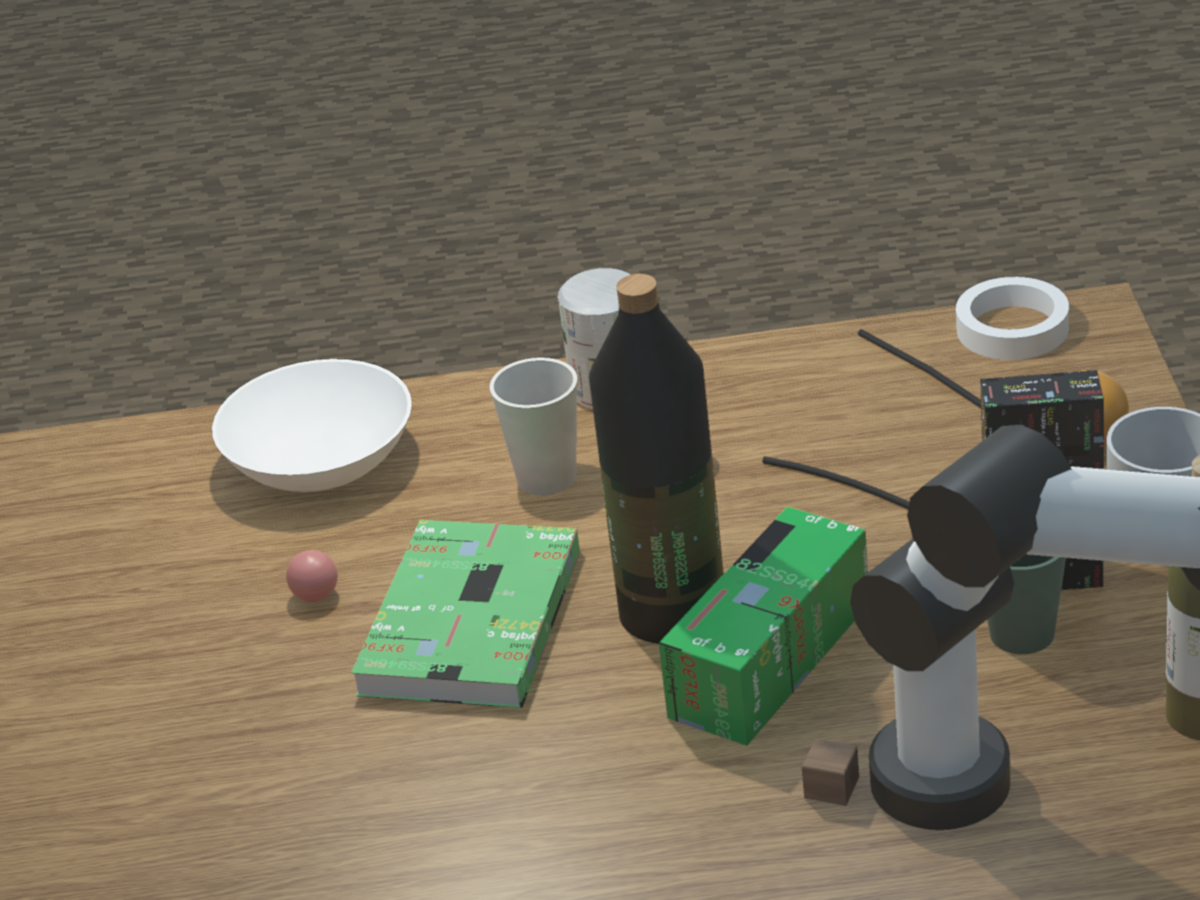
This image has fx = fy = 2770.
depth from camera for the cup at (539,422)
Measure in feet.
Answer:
7.7 feet
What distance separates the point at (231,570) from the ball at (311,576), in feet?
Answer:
0.4 feet
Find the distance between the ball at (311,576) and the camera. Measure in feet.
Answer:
7.4 feet
